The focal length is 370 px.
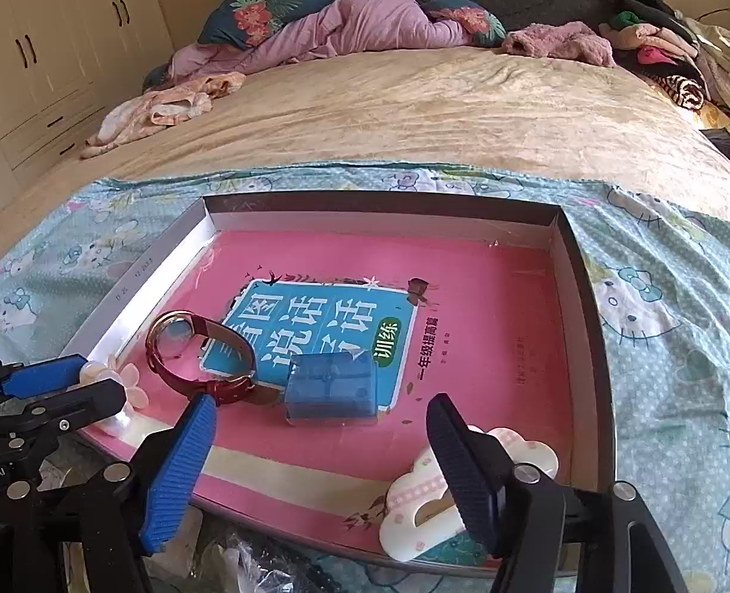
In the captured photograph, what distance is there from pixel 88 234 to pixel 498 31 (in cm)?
141.9

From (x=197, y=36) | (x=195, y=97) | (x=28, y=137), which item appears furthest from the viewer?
(x=197, y=36)

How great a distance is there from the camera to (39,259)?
35.3 cm

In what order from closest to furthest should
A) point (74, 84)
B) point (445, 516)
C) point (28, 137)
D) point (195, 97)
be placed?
point (445, 516) < point (195, 97) < point (28, 137) < point (74, 84)

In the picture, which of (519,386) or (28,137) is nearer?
(519,386)

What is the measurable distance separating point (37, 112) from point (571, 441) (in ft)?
8.175

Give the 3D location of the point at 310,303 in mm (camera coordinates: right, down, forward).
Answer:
(-34, 5, 233)

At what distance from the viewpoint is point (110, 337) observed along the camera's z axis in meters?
0.215

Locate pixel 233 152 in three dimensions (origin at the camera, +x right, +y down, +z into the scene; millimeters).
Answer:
(-186, -212, 483)

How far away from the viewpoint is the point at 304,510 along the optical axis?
0.142 meters

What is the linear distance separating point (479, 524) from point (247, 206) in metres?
0.292

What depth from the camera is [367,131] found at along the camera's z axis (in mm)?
467

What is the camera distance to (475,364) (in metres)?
0.189

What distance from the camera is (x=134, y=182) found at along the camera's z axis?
463 millimetres

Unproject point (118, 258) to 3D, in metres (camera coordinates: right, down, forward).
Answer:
(-0.249, -0.041, 0.311)

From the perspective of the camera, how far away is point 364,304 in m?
0.226

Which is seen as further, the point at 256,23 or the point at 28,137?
the point at 28,137

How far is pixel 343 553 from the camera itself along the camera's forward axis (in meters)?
0.101

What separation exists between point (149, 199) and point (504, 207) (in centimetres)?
42.5

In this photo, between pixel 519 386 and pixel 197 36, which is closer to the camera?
pixel 519 386

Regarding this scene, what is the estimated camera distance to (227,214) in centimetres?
30.6

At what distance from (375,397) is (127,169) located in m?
0.666

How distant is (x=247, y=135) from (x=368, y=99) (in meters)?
0.233
